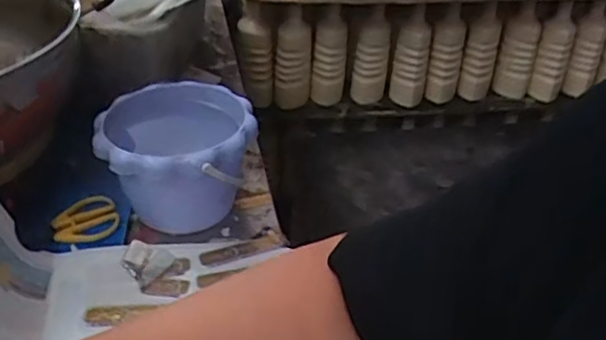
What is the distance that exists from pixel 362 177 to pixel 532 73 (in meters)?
0.570

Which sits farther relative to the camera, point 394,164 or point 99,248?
point 394,164

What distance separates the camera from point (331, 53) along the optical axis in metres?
1.486

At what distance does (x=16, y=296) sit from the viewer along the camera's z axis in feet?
1.821

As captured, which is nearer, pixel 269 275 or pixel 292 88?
pixel 269 275

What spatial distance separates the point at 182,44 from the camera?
0.833m

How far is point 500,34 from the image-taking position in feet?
4.805

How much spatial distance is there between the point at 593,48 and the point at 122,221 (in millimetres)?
1263

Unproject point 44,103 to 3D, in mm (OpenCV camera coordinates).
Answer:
(-264, -68, 640)

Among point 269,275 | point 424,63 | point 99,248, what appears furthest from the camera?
point 424,63

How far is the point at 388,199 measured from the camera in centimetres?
124.2

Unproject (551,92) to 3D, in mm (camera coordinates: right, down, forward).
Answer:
(607, -189, 1529)

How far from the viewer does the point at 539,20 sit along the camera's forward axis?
1523mm

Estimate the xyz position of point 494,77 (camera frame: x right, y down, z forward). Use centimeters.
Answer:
(47.0, -22.6, 153.3)

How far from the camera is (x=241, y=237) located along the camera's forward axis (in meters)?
0.653

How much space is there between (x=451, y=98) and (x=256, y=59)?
502mm

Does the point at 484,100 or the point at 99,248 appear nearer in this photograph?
the point at 99,248

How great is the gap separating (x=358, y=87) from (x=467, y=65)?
0.883 ft

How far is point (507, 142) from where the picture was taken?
4.772ft

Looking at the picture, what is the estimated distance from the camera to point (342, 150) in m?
1.364

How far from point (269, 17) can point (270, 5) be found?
2.7 centimetres

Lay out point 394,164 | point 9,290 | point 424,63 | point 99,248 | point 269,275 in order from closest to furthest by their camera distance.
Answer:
1. point 269,275
2. point 9,290
3. point 99,248
4. point 394,164
5. point 424,63

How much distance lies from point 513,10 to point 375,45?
0.331 meters
